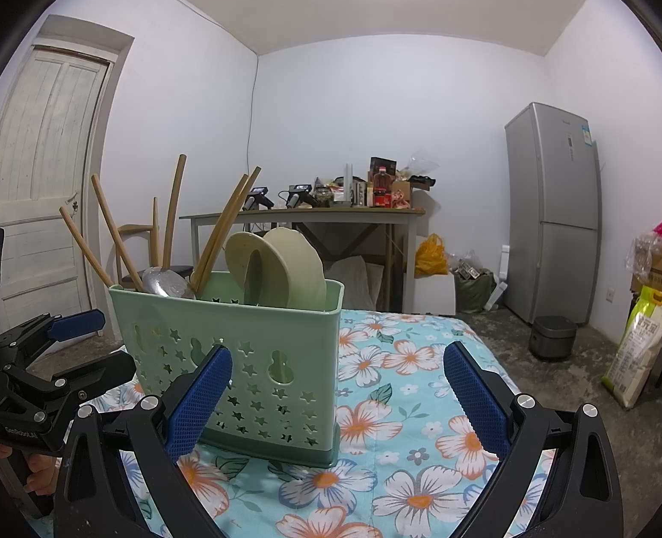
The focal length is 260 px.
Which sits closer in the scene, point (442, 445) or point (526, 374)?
point (442, 445)

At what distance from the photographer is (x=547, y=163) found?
1206mm

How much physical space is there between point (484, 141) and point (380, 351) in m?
2.320

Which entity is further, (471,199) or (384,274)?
(471,199)

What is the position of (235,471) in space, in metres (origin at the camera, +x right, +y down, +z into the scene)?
(-0.074, 0.152, 0.145)

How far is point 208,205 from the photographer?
2069 millimetres

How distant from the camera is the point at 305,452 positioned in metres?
0.164

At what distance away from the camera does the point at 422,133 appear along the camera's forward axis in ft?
6.497

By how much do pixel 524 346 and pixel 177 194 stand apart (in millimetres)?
1723

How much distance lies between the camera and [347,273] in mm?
1560

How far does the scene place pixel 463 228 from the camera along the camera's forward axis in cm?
199.6

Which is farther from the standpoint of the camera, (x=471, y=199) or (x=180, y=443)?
(x=471, y=199)

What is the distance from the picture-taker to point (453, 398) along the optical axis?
21.8 centimetres

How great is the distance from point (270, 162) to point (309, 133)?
19.37 inches

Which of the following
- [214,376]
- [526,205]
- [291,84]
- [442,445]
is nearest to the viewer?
[214,376]

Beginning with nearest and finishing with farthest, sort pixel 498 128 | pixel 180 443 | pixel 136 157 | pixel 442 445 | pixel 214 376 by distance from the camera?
pixel 180 443, pixel 214 376, pixel 442 445, pixel 136 157, pixel 498 128

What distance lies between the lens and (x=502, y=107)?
169.3 centimetres

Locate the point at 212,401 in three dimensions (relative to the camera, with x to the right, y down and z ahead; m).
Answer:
(-0.044, 0.049, 0.082)

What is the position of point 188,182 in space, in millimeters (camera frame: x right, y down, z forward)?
(-1140, -695, 1806)

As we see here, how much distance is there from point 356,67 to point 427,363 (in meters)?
2.762

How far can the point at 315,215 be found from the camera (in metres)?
1.045

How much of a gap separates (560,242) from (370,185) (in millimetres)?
1359

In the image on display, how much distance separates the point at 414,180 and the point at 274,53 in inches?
90.95
